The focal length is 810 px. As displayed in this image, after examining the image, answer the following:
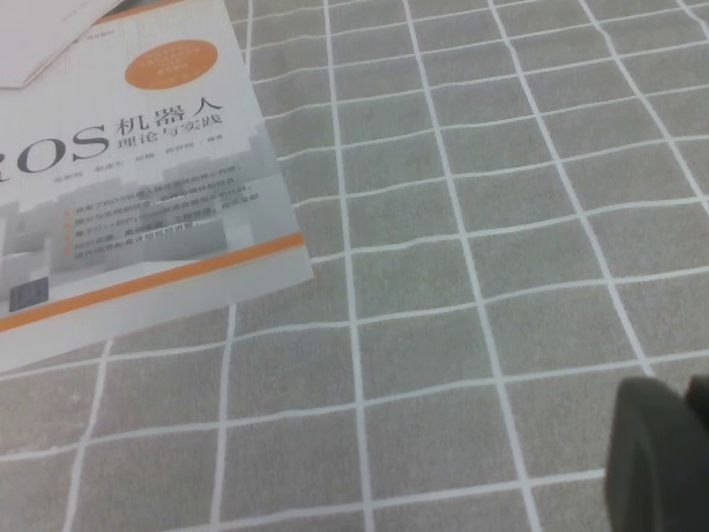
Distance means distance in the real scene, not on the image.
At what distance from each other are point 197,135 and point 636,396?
310 millimetres

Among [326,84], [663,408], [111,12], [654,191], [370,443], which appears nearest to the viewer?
[663,408]

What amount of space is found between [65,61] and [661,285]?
34.0cm

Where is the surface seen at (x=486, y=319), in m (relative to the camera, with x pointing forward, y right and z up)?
(0.286, 0.046, -0.019)

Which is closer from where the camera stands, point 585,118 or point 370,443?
point 370,443

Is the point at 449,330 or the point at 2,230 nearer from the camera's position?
the point at 449,330

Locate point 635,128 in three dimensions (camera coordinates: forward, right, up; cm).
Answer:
(35.1, 12.0, 5.9)

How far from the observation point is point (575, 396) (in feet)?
0.838

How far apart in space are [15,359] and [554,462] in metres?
0.200

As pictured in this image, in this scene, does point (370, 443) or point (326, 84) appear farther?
point (326, 84)

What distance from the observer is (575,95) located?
1.234ft

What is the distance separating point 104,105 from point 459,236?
0.205 metres

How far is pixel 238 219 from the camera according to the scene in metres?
0.330

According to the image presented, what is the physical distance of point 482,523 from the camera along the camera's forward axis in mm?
230

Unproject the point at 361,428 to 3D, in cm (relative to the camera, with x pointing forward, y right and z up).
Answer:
(26.1, 0.2, -5.2)

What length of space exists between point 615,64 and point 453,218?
0.425 feet

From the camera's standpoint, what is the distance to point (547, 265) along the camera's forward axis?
0.300 m

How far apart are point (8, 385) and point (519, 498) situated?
189 mm

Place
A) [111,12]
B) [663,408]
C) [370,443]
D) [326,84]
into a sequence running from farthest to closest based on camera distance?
[111,12], [326,84], [370,443], [663,408]

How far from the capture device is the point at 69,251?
1.095ft

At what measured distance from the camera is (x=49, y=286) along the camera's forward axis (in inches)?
12.61

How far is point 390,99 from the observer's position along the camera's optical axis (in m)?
0.402

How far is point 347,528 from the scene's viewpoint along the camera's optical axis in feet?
0.774
